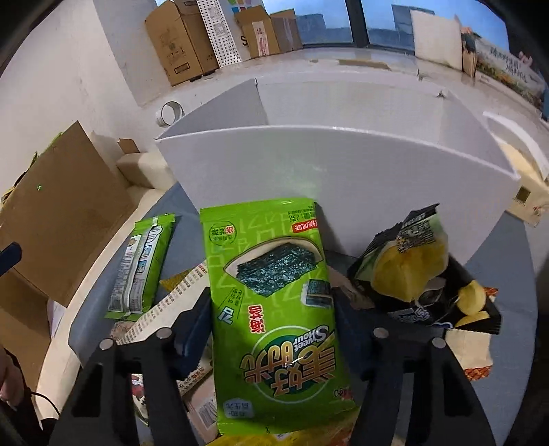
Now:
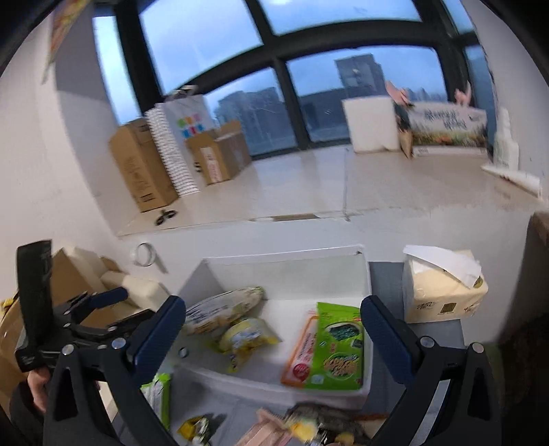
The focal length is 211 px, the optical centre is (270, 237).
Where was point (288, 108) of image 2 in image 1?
[348, 5]
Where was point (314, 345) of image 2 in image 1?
hidden
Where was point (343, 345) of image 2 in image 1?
hidden
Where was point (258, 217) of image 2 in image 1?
[320, 59]
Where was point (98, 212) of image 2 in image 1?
[123, 84]
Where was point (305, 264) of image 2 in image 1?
[379, 92]
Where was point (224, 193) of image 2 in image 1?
[274, 57]
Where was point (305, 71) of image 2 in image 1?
out of view
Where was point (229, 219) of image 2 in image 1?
[284, 62]
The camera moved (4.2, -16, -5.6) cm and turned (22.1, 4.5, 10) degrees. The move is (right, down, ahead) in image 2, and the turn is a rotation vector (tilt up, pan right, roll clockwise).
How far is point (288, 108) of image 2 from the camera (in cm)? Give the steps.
Match in image 1: (348, 5)
Lens distortion: too large to triangulate
Depth ≈ 74.5 cm
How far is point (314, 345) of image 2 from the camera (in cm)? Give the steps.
Match in image 1: hidden, so can't triangulate
Depth ≈ 27.7 cm
